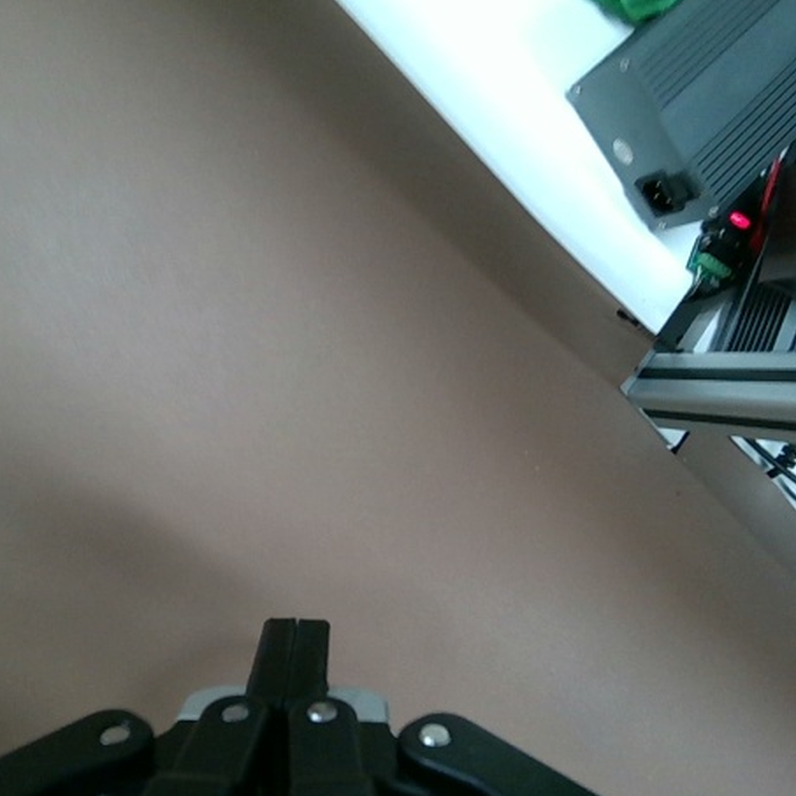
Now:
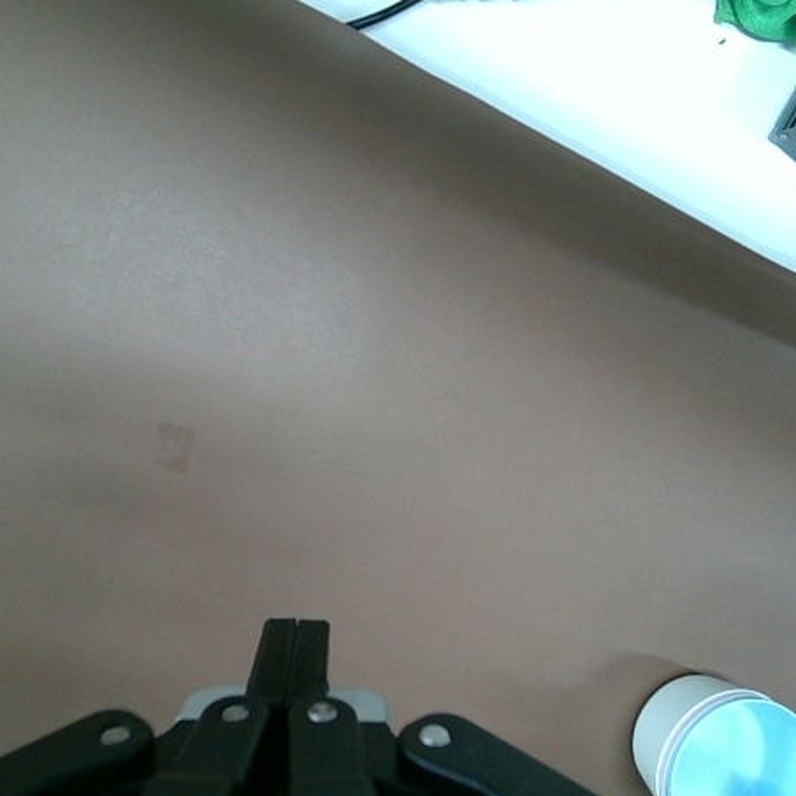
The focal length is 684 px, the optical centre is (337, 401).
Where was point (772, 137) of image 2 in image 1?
[568, 94]
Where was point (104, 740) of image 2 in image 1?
on the gripper
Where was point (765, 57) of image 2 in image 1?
[579, 10]
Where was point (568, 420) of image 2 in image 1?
[240, 299]
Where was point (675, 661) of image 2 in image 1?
hidden
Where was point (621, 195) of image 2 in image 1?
[377, 70]
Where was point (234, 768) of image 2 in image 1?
on the gripper
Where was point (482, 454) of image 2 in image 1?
[112, 294]
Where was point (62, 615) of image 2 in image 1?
out of view
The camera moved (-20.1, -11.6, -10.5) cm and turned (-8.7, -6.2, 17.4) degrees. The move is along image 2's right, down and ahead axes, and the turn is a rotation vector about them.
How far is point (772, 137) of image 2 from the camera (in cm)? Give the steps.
In image 1: (568, 94)
Lens distortion: small
Without the rotation = (568, 94) rotated by (8.7, 6.2, -17.4) degrees = (544, -132)
Disparity in y = -132 - 137 = -269 px
Pixels from centre = -132 - 401 = -533 px
Depth = (focal length * move down - pixels from centre * move ahead) / disparity = (684 * (-11.6) - (-533) * (-10.5)) / (-269) = (-7934.4 - 5596.5) / (-269) = -13530.9 / (-269) = 50.3 cm
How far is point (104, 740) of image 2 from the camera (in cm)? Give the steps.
In image 1: it moves with the camera, so can't triangulate
Depth ≈ 10.6 cm
